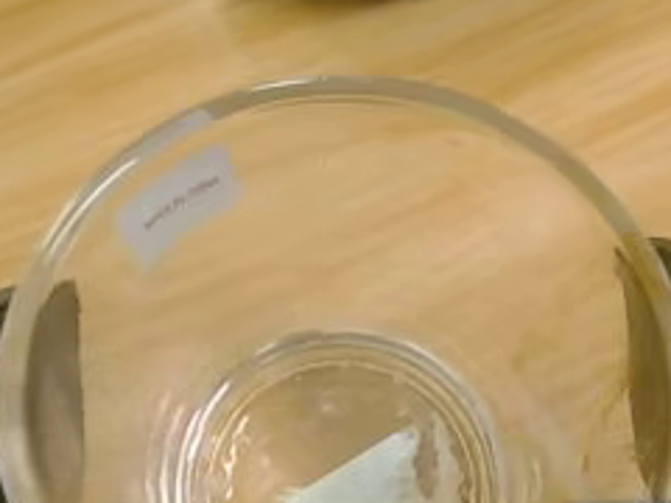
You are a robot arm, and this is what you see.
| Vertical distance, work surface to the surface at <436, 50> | 0.000 m |
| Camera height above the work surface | 0.165 m |
